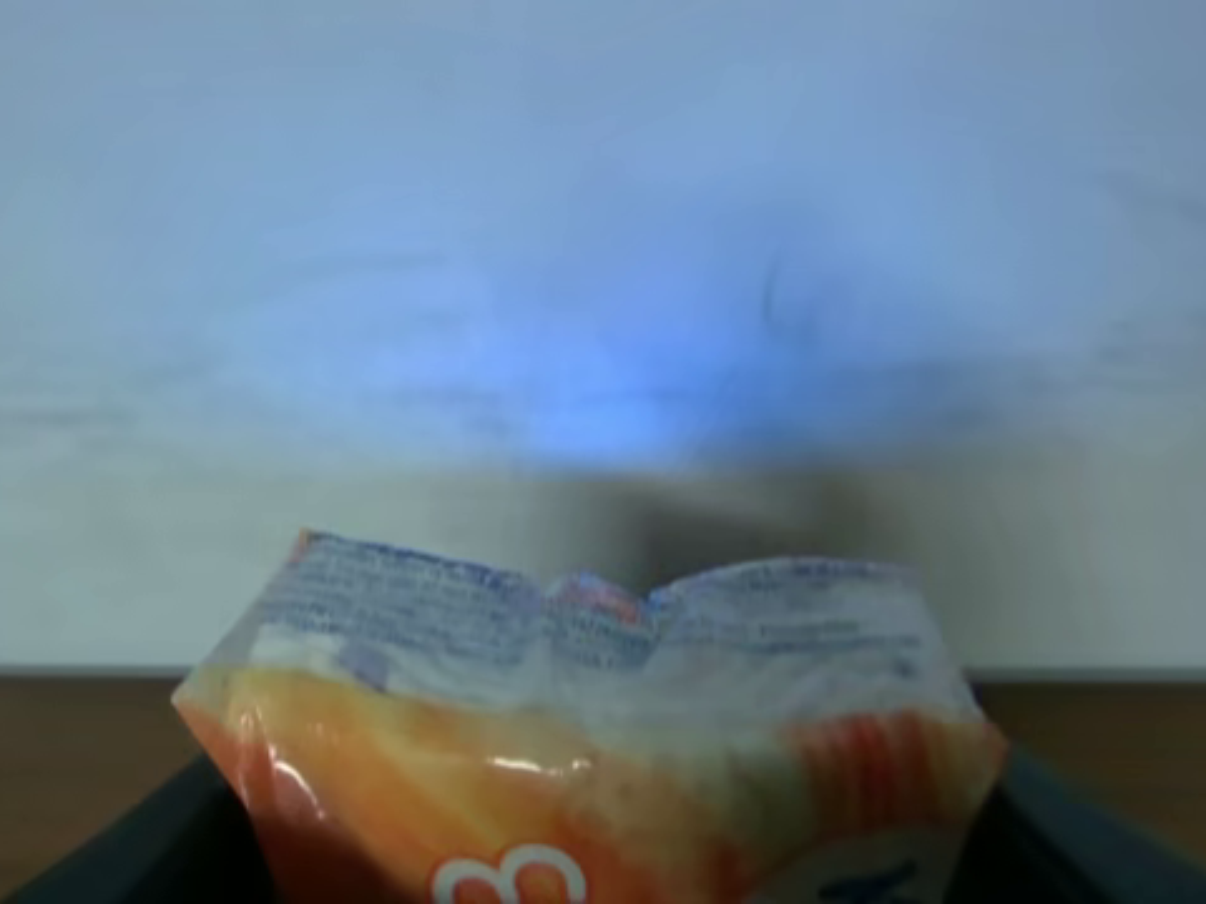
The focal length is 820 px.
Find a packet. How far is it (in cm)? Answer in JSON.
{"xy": [488, 739], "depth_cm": 6.4}
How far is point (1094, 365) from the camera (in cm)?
14.1
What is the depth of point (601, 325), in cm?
14.5
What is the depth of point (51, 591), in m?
0.245
